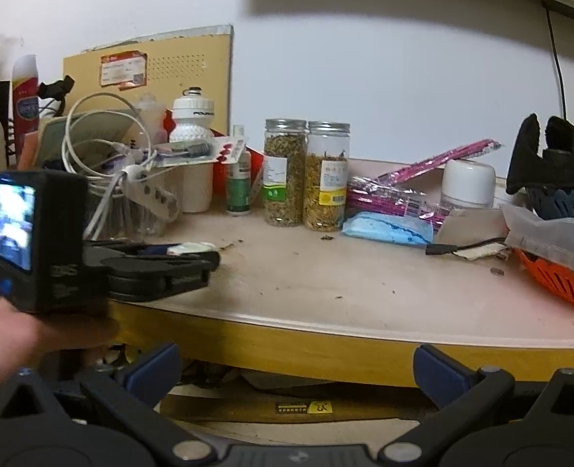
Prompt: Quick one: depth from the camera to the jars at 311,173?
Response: 47.1 cm.

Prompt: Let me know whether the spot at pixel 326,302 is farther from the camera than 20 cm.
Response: Yes.

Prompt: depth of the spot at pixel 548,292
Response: 31.9 cm.

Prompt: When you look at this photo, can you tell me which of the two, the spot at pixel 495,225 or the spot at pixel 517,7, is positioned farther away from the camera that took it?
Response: The spot at pixel 517,7.

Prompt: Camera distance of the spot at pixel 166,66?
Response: 60.1 cm.

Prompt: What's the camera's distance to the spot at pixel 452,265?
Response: 38.6 cm.

